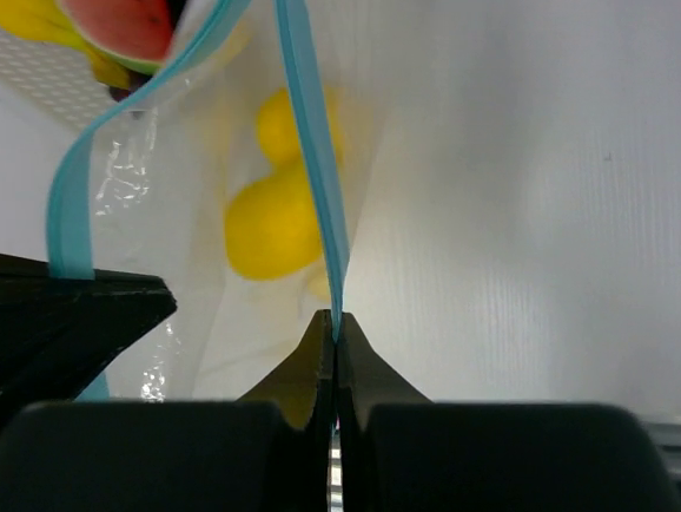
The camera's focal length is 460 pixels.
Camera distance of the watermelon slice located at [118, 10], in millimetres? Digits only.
279

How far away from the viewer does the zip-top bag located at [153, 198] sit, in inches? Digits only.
15.8

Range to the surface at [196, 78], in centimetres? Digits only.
36.0

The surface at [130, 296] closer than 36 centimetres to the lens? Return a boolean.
true

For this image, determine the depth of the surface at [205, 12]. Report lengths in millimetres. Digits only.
265

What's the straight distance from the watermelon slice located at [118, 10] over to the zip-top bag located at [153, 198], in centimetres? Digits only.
16.0

